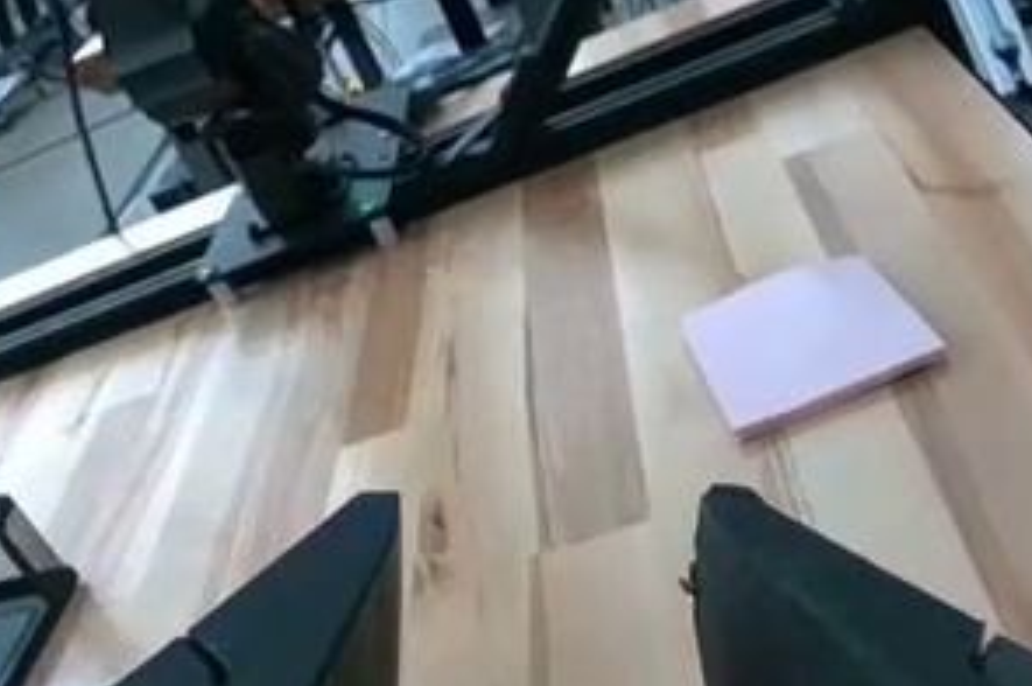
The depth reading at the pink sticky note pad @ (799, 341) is 43 centimeters.
